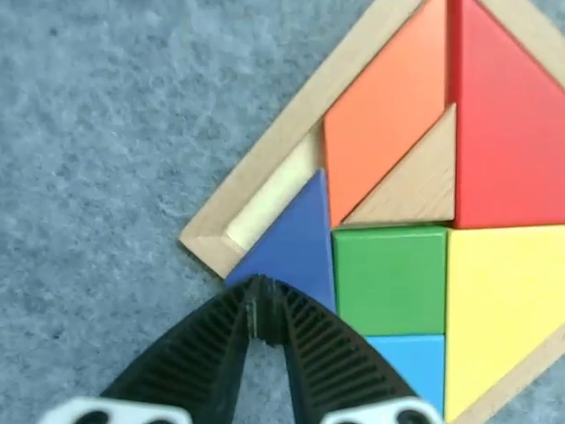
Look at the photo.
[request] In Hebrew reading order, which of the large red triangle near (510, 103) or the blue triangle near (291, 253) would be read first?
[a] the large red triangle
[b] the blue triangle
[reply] [a]
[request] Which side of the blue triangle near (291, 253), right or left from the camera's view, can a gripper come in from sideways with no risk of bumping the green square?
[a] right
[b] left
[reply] [b]
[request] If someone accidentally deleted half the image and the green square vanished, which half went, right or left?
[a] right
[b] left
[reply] [a]
